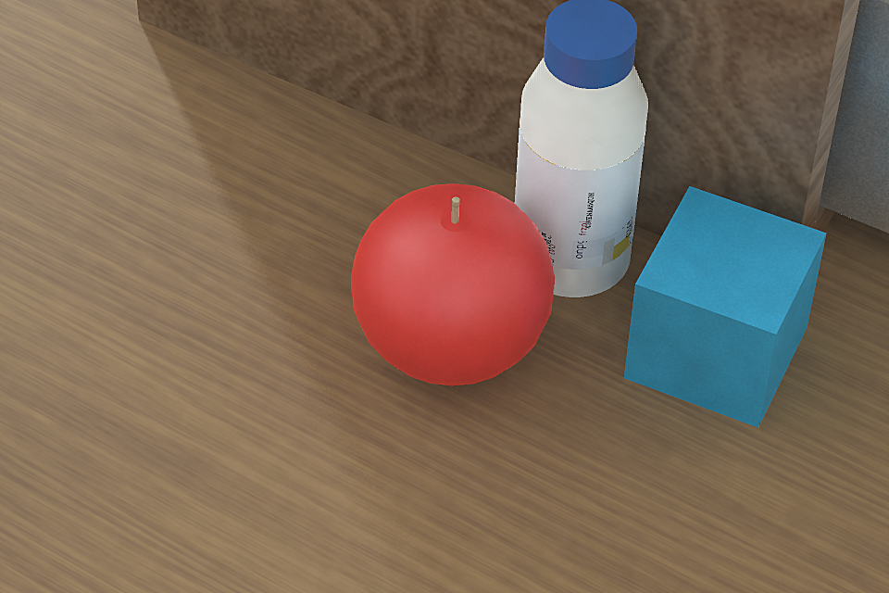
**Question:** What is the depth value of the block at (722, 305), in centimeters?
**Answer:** The camera is separated from the block at (722, 305) by 81 cm.

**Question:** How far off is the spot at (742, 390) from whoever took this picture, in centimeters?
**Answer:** The spot at (742, 390) is at a depth of 83 cm.

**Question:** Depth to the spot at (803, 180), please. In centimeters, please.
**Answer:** The photo places the spot at (803, 180) at a depth of 84 cm.

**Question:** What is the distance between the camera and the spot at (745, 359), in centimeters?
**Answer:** The camera is separated from the spot at (745, 359) by 81 cm.

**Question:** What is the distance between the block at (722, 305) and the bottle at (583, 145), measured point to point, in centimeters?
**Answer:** The block at (722, 305) and the bottle at (583, 145) sit about 7 cm from each other.

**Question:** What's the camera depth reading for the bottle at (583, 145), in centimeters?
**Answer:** In this image, the depth of the bottle at (583, 145) is roughly 81 cm.

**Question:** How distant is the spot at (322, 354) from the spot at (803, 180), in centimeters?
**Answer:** From the spot at (803, 180) to the spot at (322, 354) it is 18 cm.

